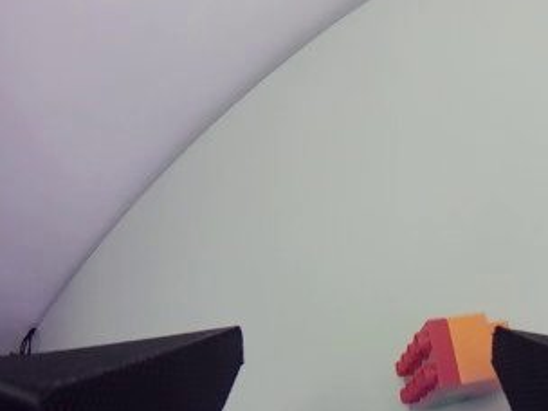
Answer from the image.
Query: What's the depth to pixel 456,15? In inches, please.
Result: Depth: 12.8 inches.
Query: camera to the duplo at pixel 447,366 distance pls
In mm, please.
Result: Roughly 151 millimetres.
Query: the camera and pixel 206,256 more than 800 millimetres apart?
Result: No
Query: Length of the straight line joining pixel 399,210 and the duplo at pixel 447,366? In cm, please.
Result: I'd say 14.4 centimetres.
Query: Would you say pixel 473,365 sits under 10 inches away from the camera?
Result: Yes
